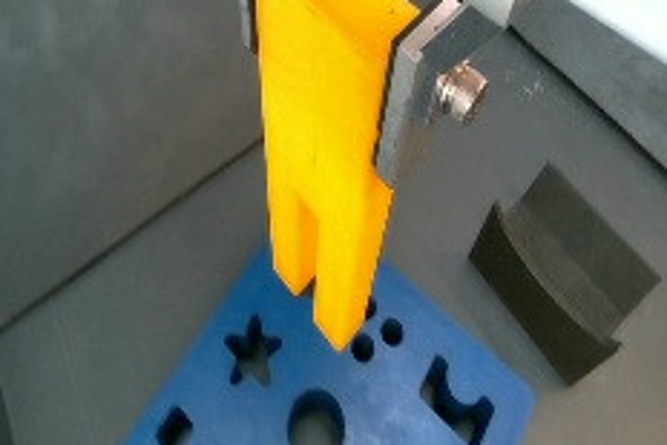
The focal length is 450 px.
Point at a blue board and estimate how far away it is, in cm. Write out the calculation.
Pixel: (214, 426)
Opposite edges: (159, 394), (530, 394)
Apparent size = 530 - 159 = 371 px
Real size ≈ 28.3 cm
Depth = focal length · real size / apparent size = 450 · 28.3 / 371 = 34.3 cm
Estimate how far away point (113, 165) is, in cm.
44.1
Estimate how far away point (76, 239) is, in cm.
43.4
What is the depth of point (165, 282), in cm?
43.7
